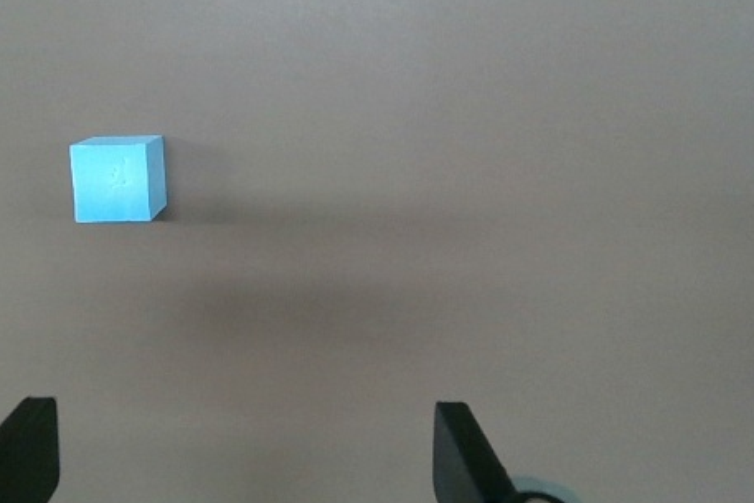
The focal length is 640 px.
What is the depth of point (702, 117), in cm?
51.5
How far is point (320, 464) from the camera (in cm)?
58.5
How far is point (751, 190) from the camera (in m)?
0.525
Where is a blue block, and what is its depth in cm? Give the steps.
Pixel: (116, 172)
Endpoints: (73, 181), (164, 176)
Span in pixels = √((164 - 73)² + (181 - 176)²) = 91 px
Actual span ≈ 7.0 cm
Depth = focal length · actual span / span in pixels = 640 · 7.0 / 91 = 49.2 cm
